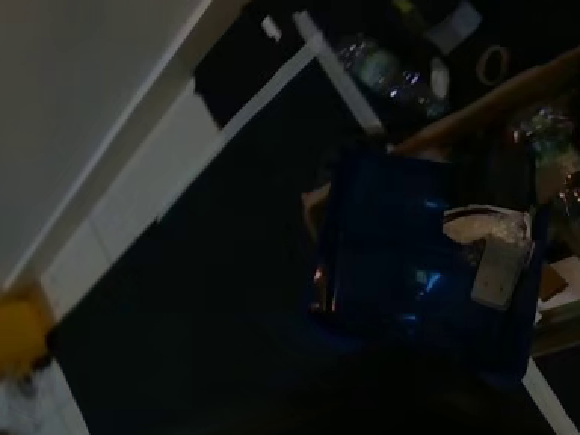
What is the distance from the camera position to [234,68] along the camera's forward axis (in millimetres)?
1302

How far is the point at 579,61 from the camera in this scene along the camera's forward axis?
67.9cm

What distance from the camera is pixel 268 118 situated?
50.13 inches

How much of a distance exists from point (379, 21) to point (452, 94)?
6.79 inches

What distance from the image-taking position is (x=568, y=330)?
858 millimetres

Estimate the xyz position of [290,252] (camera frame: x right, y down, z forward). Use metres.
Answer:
(0.004, 0.076, 1.352)

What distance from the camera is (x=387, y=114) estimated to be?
1.045m

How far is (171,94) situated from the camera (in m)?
1.493

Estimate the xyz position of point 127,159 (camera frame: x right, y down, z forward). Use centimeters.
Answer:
(-44.6, -16.2, 172.7)

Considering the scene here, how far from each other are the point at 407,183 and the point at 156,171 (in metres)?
0.972

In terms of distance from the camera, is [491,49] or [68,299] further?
[68,299]

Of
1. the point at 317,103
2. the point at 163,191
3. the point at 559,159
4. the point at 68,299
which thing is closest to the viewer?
the point at 559,159

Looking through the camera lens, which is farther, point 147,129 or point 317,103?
point 147,129

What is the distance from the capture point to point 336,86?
1116 millimetres

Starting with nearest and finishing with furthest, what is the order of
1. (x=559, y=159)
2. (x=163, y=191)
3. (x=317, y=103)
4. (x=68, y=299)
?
(x=559, y=159) → (x=317, y=103) → (x=163, y=191) → (x=68, y=299)

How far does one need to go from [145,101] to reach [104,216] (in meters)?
0.458

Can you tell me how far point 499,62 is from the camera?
87.9 cm

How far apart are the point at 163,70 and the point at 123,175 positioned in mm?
398

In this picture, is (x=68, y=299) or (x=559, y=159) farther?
(x=68, y=299)

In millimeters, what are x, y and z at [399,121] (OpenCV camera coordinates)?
(188, -165, 1035)

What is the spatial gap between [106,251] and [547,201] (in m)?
1.496

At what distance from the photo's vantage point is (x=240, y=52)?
1.272 meters

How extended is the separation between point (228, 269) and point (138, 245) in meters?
0.384
